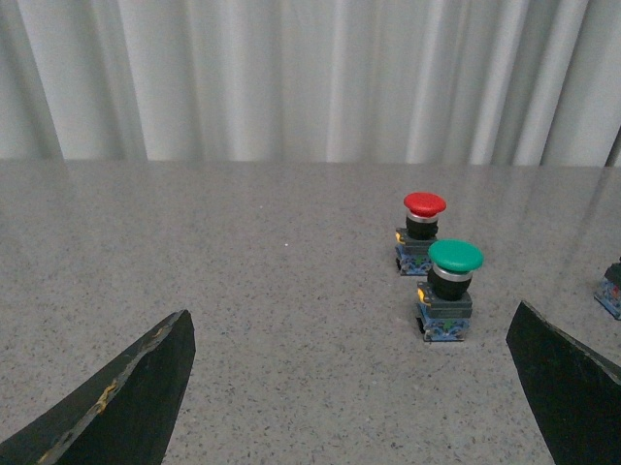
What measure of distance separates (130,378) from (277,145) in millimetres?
646

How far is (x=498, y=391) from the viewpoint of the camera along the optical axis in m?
0.261

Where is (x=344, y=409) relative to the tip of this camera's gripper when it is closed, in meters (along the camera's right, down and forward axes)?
(0.013, 0.089, 0.147)

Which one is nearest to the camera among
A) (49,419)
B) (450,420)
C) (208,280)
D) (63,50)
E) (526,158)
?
(49,419)

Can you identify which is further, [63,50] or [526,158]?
[526,158]

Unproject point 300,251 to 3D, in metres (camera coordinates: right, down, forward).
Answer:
(-0.011, 0.014, 0.418)

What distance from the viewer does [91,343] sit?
11.72 inches

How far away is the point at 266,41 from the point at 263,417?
55.7 cm

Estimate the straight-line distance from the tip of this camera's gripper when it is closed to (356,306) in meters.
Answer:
0.242

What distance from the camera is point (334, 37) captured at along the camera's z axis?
0.583 meters

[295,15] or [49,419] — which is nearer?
[49,419]

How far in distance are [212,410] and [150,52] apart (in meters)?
0.560

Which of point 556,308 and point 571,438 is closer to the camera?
point 571,438

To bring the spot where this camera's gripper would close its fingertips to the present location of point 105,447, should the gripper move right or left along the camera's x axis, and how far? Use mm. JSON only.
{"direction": "left", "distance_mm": 43}

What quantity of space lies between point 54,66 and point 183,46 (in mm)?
200

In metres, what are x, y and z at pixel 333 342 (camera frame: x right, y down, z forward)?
(0.018, 0.081, 0.301)

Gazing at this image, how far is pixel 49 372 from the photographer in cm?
27.2

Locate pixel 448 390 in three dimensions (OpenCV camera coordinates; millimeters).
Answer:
(94, 104, 262)

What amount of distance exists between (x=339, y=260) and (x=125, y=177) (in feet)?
1.307

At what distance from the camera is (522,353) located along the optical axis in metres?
0.095

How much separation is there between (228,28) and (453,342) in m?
0.537

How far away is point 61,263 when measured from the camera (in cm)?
39.5

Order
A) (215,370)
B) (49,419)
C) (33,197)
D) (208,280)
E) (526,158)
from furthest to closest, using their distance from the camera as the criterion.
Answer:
(526,158) > (33,197) > (208,280) > (215,370) > (49,419)

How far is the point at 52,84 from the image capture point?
60.8cm

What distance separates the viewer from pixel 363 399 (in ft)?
0.838

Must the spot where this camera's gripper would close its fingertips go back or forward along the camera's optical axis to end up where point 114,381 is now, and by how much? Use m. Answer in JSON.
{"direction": "back", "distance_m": 0.031}

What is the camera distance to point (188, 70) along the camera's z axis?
2.072ft
